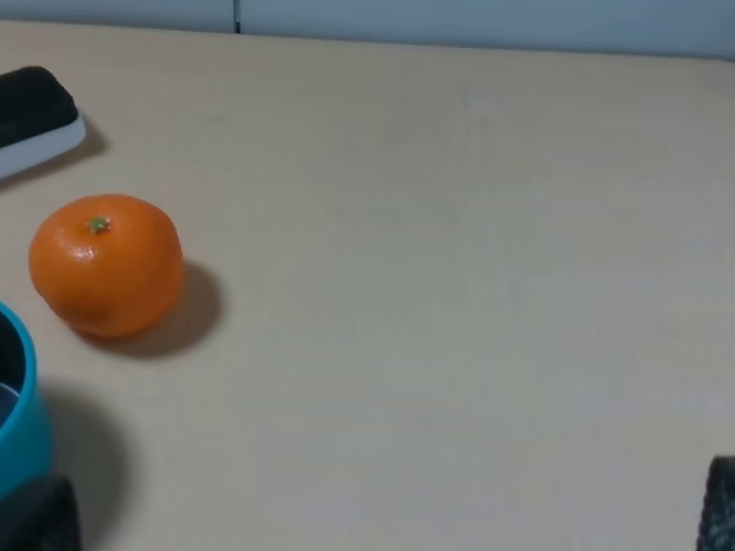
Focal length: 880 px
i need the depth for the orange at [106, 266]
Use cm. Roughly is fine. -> Approximately 43 cm.
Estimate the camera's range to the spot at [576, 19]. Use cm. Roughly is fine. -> Approximately 71 cm.
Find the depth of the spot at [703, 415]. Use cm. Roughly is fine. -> Approximately 46 cm.
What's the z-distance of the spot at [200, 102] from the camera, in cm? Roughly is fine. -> Approximately 62 cm.
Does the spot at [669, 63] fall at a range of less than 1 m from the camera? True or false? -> True.
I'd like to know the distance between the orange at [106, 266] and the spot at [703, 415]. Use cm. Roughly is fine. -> Approximately 31 cm.
